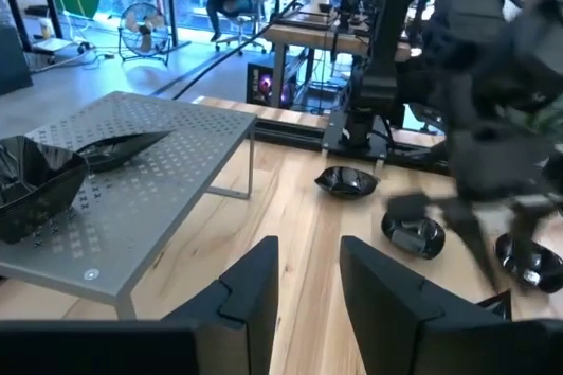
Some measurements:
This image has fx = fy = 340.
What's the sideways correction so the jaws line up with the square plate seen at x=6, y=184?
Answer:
223 millimetres to the left.
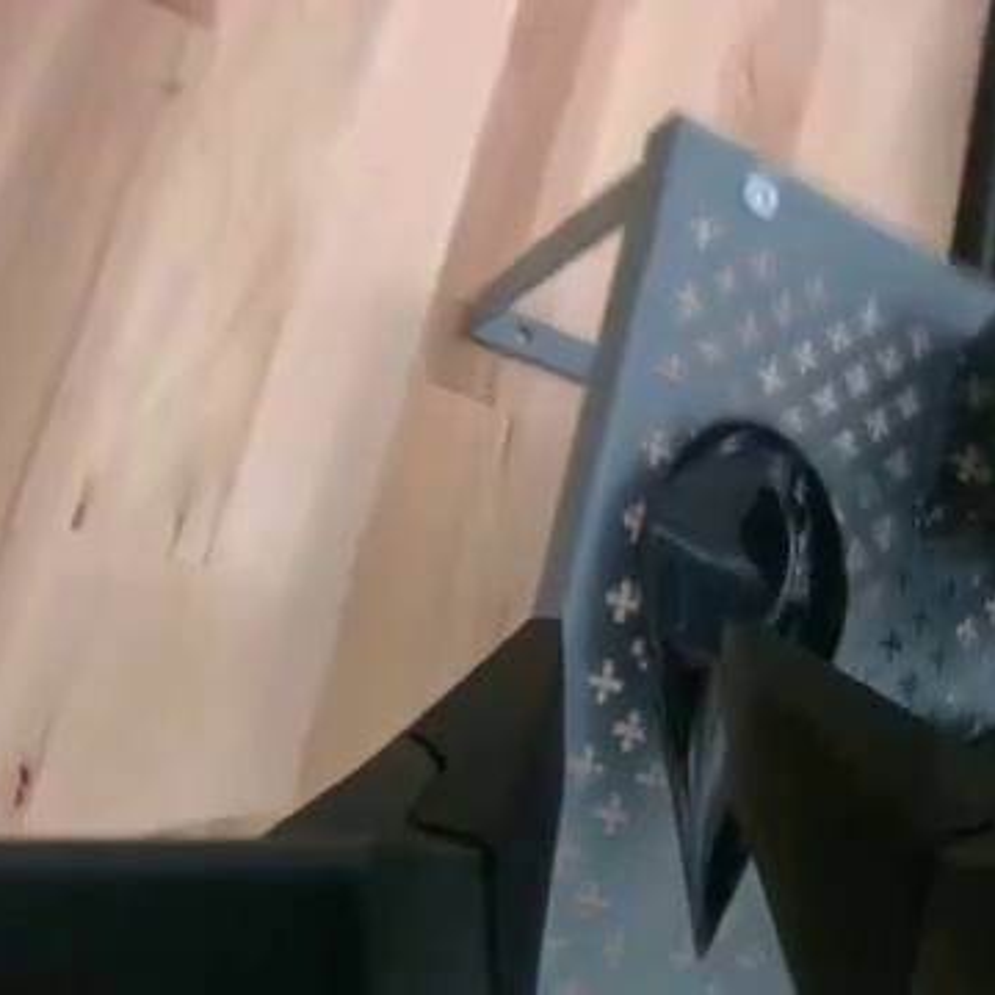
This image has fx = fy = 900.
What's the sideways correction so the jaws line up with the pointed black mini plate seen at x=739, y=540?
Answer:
25 millimetres to the right.
